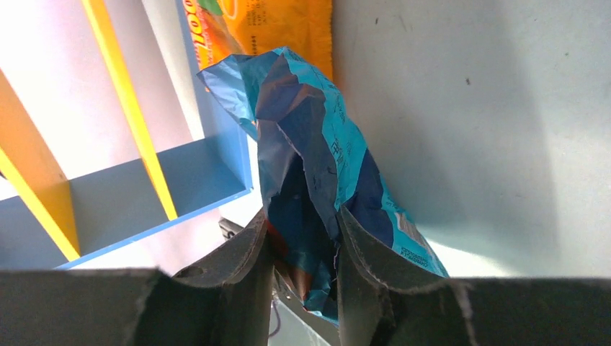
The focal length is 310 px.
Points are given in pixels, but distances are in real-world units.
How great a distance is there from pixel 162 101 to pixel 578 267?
899mm

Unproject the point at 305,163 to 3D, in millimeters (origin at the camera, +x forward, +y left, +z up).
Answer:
(109, 1, 3)

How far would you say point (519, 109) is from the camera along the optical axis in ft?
0.491

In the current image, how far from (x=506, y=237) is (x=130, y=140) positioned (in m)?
0.875

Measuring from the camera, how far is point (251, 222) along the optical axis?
115 millimetres

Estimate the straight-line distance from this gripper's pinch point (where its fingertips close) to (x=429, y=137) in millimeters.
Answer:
102

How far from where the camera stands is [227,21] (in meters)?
0.234

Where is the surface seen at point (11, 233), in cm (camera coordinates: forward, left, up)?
(44.5, 42.9, -8.7)

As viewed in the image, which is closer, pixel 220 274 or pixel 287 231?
pixel 220 274

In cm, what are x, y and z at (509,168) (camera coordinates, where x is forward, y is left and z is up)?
(16.3, -10.7, 0.3)

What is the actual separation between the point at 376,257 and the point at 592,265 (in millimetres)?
136

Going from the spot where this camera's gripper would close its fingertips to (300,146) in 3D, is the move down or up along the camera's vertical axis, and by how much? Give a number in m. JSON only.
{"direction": "up", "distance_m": 0.026}

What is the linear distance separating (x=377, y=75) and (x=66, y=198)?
1.670 feet

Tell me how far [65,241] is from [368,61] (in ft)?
1.406

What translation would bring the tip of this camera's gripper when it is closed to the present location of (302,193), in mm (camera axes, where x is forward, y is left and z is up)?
(-35, 1, 9)

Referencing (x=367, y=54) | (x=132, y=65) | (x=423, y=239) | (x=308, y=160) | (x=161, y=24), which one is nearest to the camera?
(x=308, y=160)

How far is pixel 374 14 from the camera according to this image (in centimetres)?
20.0

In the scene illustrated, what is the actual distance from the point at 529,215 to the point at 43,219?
0.481 m

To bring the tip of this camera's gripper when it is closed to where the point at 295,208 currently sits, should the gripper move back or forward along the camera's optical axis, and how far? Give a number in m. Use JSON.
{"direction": "back", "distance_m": 0.035}

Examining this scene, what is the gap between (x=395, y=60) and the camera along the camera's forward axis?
7.87 inches

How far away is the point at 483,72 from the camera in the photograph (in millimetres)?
157

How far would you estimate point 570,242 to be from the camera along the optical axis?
15.2 cm

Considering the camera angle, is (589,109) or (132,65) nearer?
(589,109)

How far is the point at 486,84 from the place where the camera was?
0.158m

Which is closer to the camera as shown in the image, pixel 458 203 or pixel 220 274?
pixel 220 274

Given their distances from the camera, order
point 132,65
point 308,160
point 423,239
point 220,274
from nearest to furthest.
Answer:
1. point 220,274
2. point 308,160
3. point 423,239
4. point 132,65

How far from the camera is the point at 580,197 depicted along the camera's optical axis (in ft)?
0.463
